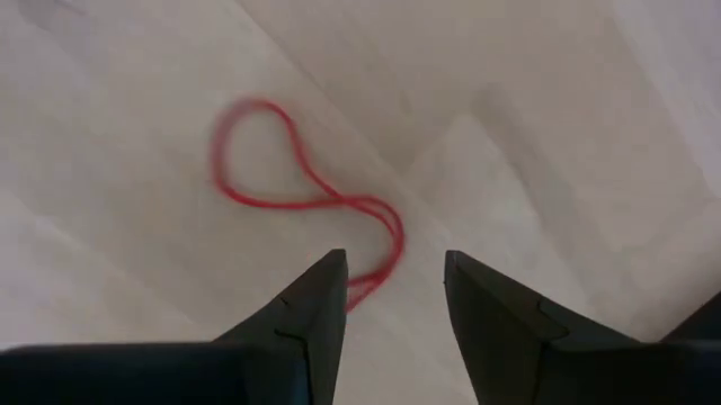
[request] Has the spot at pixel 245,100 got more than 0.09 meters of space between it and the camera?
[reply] Yes
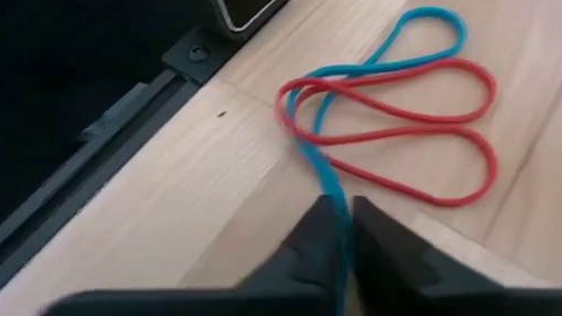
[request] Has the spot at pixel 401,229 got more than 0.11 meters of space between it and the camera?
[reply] No
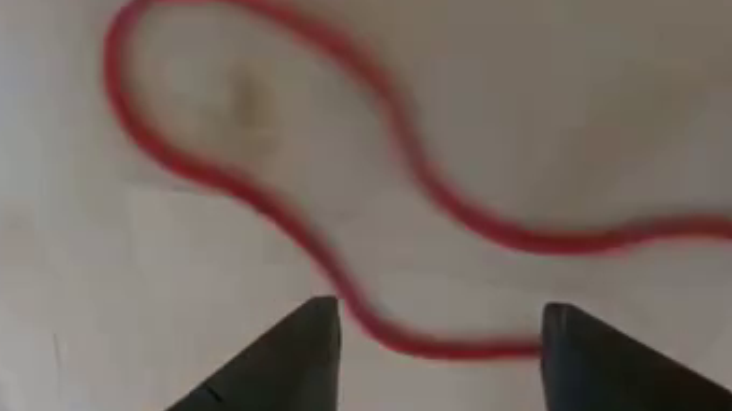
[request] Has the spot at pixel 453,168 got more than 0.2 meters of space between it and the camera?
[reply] No
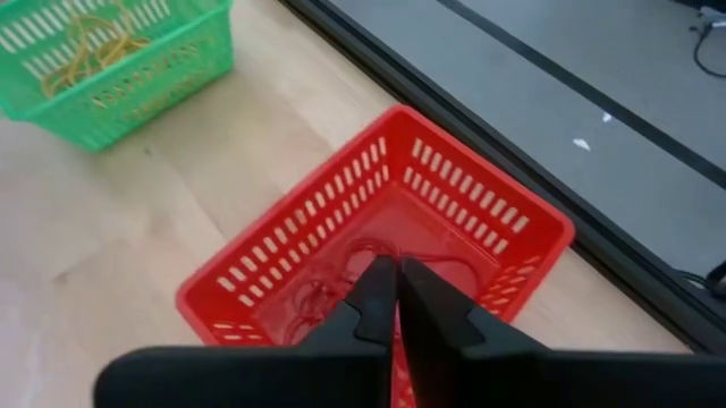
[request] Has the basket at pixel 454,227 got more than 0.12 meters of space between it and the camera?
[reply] Yes
